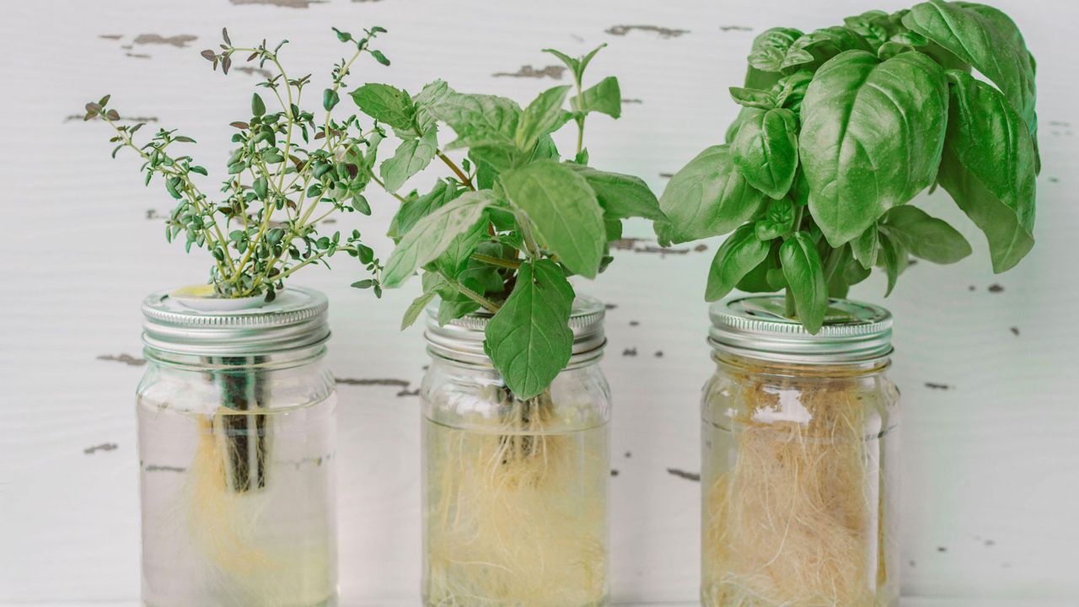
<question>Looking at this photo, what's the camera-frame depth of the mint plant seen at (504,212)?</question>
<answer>Around 63 cm.</answer>
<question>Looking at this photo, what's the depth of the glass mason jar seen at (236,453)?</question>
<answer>Around 67 cm.</answer>
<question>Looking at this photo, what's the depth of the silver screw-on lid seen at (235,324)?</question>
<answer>Around 65 cm.</answer>
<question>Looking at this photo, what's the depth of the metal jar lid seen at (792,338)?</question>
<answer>Around 66 cm.</answer>
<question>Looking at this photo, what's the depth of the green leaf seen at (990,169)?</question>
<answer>Around 62 cm.</answer>
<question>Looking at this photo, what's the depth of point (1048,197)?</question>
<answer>Around 76 cm.</answer>
